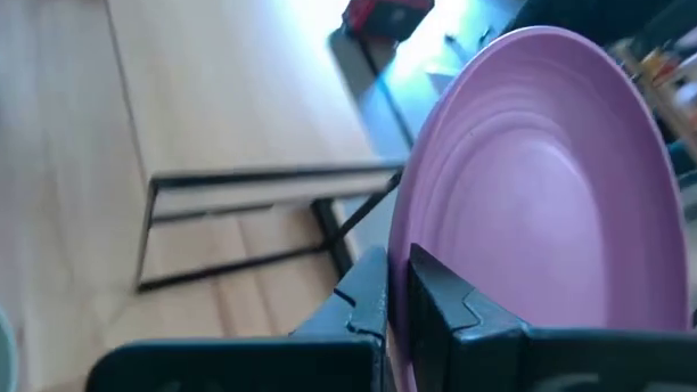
What depth would a depth sensor at the camera report for the spot at (571, 106) (inches)?
6.4
What's the distance to the spot at (409, 79) from the camera position (inches)?
97.6
Depth ordering question: the spot at (647, 16) in front of the spot at (432, 288) relative to the camera?
No
Is the spot at (228, 128) at less than 8 inches from the camera?
No
Of the two, the spot at (639, 320) and the spot at (17, 376), which one is farther back?
spot at (17, 376)
